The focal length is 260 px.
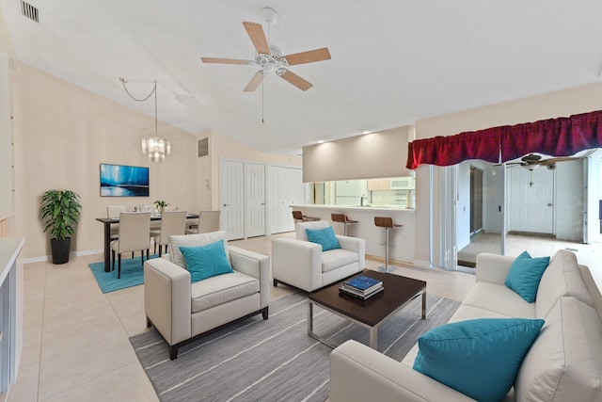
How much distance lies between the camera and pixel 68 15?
3.39 m

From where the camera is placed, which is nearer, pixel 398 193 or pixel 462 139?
pixel 462 139

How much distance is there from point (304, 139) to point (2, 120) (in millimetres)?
4792

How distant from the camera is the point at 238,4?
261cm

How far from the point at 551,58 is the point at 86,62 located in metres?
6.52

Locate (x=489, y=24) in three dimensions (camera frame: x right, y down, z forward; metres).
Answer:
(1.73, -1.62, 2.39)

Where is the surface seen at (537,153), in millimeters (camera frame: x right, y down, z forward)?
(3211, -638, 3535)

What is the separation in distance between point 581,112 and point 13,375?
583cm

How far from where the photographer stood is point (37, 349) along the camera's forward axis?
2.18 metres

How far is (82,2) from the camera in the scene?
122 inches

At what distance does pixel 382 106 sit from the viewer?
4152 mm

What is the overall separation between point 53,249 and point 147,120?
3.29 meters

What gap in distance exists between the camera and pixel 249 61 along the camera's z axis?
2.55 m

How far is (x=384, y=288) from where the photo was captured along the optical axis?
248cm

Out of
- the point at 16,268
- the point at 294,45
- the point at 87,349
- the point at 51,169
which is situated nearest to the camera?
the point at 16,268

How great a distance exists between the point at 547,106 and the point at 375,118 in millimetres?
2238

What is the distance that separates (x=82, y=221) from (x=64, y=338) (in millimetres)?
3931

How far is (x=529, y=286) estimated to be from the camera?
2061mm

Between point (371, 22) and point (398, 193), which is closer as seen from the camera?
point (371, 22)

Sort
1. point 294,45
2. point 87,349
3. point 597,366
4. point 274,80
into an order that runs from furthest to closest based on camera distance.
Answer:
point 274,80
point 294,45
point 87,349
point 597,366

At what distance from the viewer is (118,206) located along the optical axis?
17.7ft

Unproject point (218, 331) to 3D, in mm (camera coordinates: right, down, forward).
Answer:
(-768, 1221, 2432)

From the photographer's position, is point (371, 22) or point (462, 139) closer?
point (371, 22)
